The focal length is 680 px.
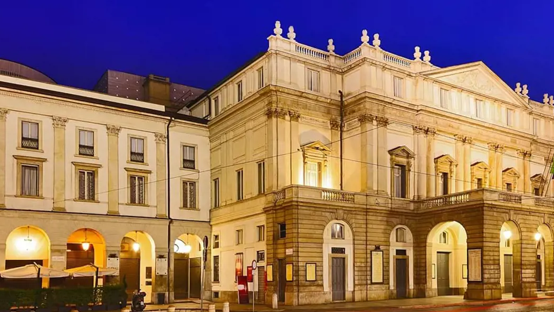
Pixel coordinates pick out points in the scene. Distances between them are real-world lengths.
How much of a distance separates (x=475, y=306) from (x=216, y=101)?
82.0 feet

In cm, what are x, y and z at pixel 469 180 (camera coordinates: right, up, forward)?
(1433, -184, 5048)

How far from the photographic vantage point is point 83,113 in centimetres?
4545

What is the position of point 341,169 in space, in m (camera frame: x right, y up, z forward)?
(4.27, -0.91, 45.15)

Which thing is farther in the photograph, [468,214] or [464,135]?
[464,135]

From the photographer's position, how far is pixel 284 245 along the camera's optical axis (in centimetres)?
4110

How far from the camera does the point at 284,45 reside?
146ft

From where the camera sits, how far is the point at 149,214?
47312 mm

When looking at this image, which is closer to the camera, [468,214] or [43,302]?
[43,302]

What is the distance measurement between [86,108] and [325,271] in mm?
18922

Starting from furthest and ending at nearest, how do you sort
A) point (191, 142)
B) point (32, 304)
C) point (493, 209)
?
point (191, 142), point (493, 209), point (32, 304)

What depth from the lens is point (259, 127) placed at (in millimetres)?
45194

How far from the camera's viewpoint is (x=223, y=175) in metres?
49.1

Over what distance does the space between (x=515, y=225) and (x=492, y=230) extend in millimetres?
2818

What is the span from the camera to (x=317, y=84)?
151 ft

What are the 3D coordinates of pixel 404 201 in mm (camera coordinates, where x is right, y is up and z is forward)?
(8690, -3118, 46294)

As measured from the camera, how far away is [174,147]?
161ft

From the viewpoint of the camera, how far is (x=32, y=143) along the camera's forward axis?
4339 centimetres

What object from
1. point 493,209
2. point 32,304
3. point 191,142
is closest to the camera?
point 32,304

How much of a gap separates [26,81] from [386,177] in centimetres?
2428

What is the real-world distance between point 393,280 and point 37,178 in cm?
2381

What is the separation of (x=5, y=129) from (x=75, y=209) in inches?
259
